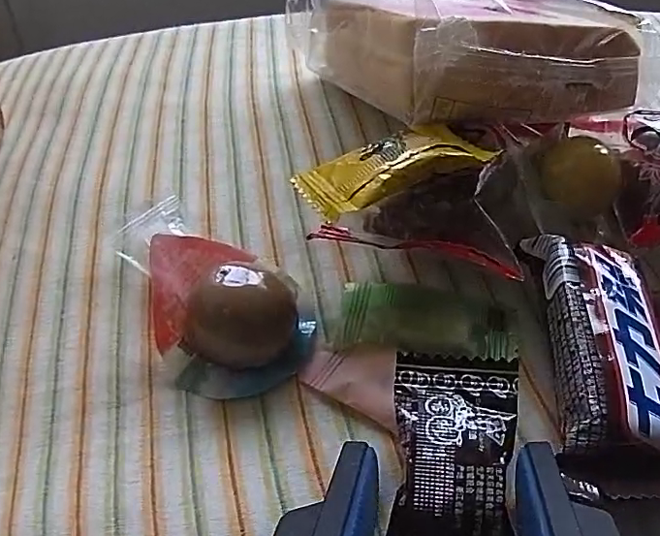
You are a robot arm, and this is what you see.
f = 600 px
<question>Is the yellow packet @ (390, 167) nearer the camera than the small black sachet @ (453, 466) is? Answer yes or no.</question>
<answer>No.</answer>
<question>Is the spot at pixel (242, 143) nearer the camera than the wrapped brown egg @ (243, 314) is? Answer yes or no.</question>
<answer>No.</answer>
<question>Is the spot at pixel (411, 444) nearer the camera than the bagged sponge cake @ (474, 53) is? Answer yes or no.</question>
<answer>Yes.</answer>
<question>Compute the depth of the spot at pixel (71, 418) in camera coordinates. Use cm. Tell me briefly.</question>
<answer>Measured from the camera, the spot at pixel (71, 418) is 13.9 centimeters away.</answer>
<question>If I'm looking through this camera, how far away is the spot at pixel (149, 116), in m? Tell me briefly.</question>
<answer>The estimated depth of the spot at pixel (149, 116) from the camera is 0.228 meters.</answer>
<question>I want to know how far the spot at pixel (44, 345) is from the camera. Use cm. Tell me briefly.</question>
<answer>The spot at pixel (44, 345) sits 15.4 centimeters from the camera.</answer>
